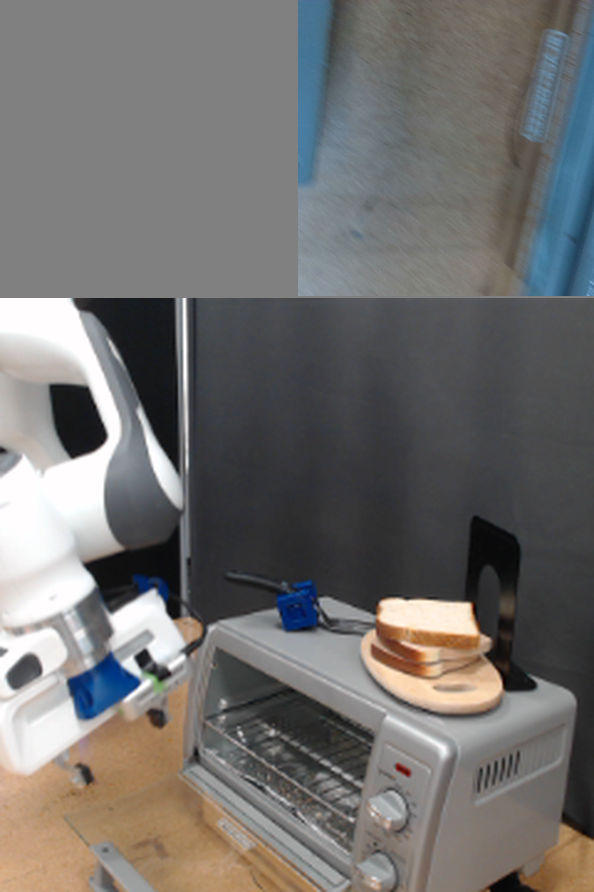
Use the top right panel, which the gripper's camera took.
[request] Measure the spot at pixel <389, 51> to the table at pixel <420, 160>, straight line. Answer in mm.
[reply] Roughly 76 millimetres
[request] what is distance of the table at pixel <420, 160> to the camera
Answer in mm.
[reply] Roughly 262 millimetres
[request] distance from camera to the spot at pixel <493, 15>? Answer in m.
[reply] Roughly 0.251 metres
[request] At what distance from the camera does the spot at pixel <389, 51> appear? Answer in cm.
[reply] Roughly 23.7 centimetres
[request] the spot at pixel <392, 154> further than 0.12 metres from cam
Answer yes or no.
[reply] Yes
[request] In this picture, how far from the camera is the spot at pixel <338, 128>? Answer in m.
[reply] Roughly 0.240 metres
